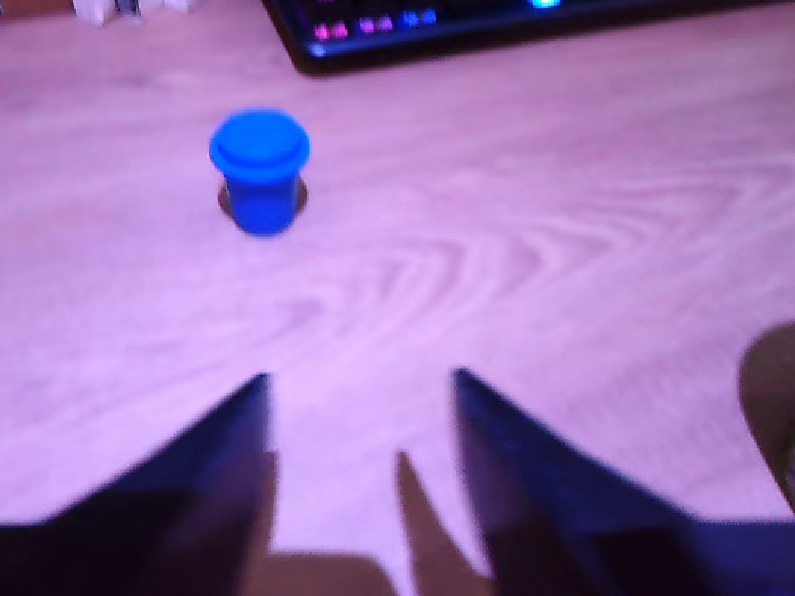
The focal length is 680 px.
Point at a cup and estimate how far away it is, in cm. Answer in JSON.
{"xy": [261, 147], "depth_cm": 24.1}
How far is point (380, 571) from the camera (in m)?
0.18
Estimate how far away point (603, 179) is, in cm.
30.0
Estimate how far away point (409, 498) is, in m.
0.20
